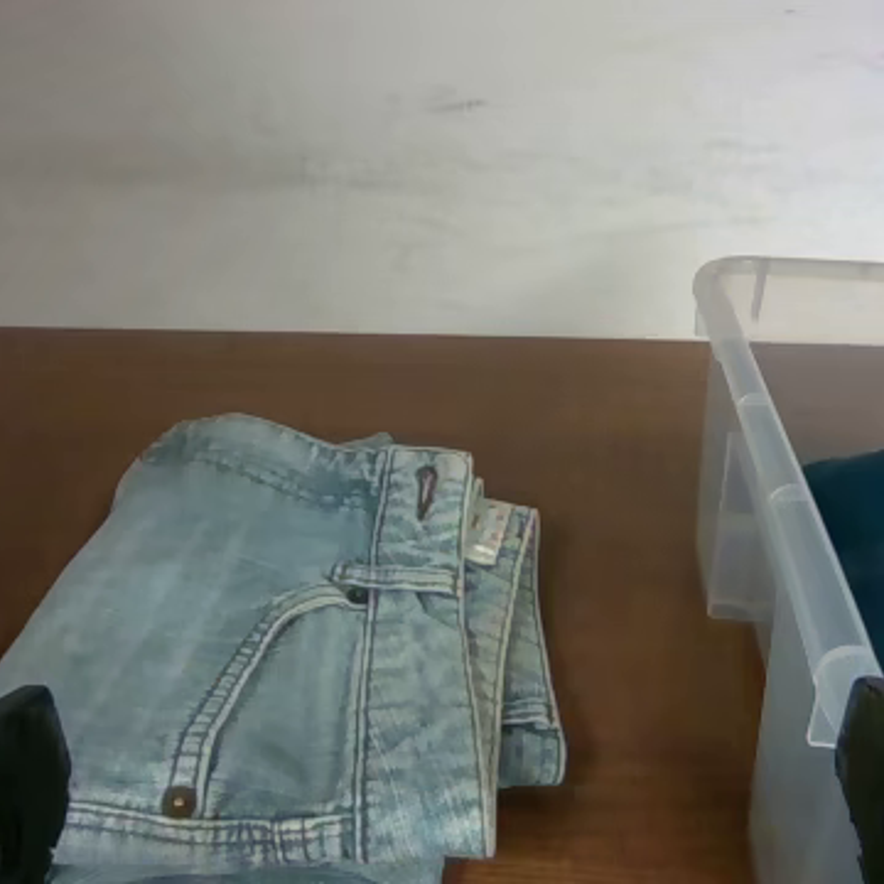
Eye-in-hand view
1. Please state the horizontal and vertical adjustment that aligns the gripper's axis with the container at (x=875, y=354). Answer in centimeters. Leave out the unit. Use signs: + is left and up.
(-18.9, -5.0)
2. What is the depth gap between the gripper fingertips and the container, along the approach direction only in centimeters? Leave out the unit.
27.1
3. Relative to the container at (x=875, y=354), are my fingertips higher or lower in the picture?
lower
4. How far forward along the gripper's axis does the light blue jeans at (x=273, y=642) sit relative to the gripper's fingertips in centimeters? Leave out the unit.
16.4
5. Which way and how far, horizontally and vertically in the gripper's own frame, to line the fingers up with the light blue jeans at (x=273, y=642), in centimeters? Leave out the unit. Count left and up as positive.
(6.9, -12.5)
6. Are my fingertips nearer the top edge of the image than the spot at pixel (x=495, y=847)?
yes
